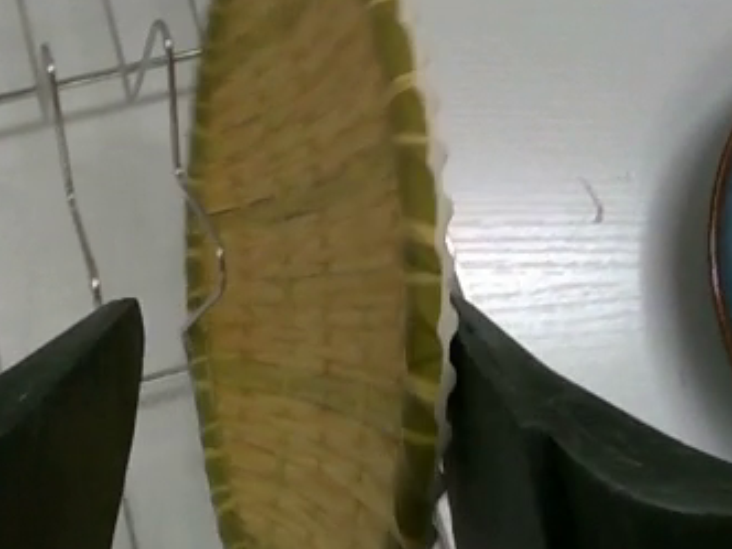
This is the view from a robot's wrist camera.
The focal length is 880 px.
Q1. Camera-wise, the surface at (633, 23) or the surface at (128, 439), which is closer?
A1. The surface at (128, 439) is nearer.

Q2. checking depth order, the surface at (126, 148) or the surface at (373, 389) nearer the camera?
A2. The surface at (373, 389) is nearer.

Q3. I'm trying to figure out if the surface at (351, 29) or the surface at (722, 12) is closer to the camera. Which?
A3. It's the surface at (351, 29).

